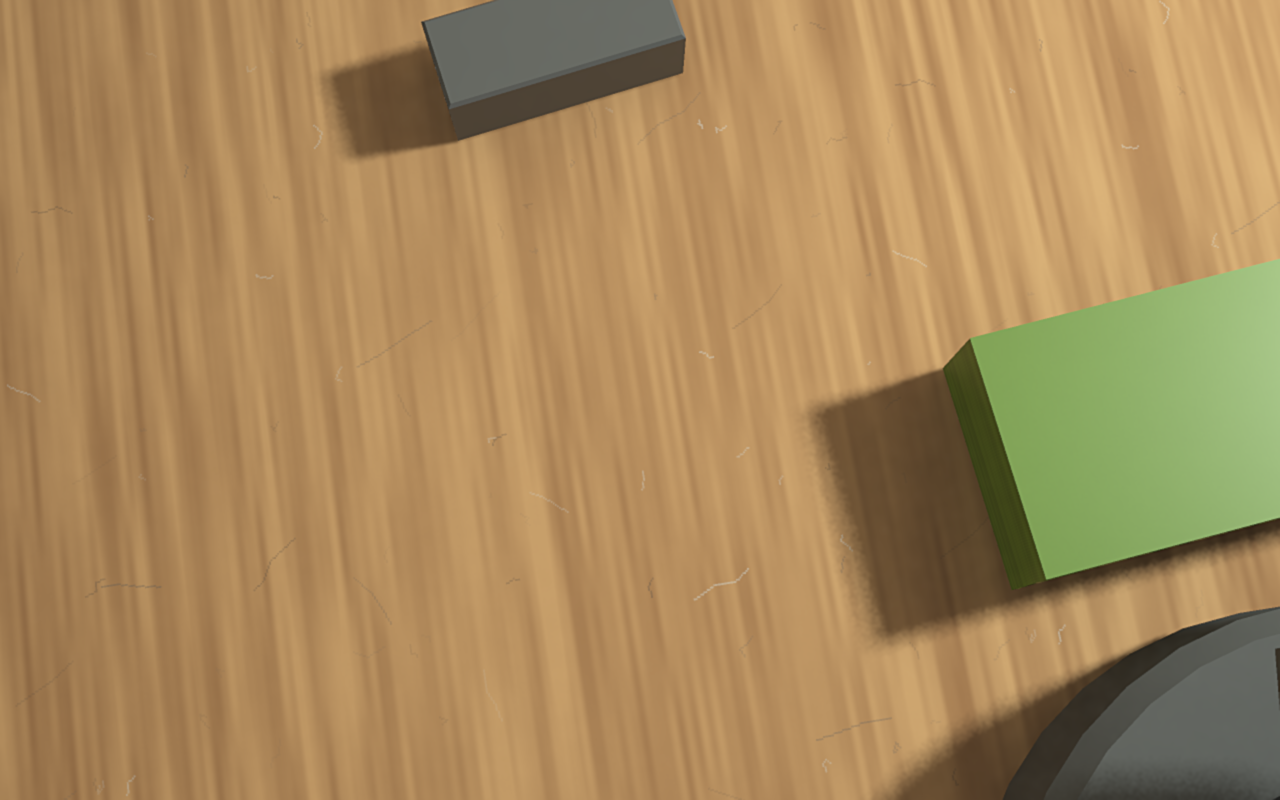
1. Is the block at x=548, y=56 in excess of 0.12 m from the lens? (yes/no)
yes
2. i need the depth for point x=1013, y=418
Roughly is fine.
0.28 m
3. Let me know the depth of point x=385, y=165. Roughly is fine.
0.32 m
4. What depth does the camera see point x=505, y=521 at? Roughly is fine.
0.30 m
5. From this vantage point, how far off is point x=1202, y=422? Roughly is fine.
0.28 m
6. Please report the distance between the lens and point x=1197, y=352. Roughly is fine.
0.28 m
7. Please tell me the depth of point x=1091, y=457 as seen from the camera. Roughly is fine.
0.28 m
